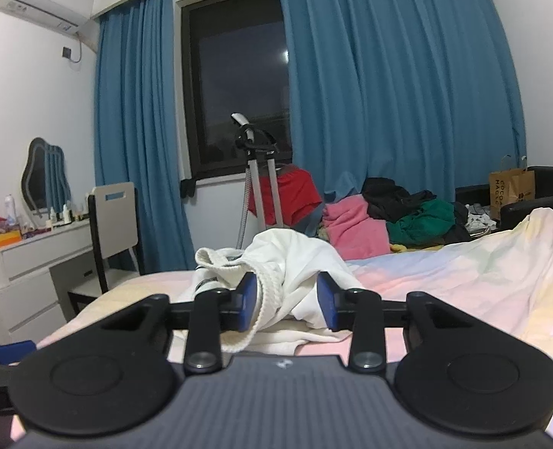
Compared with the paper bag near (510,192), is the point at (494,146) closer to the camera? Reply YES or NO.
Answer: NO.
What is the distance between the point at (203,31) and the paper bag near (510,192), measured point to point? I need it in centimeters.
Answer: 256.5 centimeters.
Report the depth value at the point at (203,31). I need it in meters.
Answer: 1.944 meters.
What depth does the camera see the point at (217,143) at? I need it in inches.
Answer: 83.7 inches.
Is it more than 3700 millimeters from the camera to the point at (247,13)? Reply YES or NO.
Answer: NO.
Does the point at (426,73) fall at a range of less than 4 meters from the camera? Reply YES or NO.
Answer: YES.
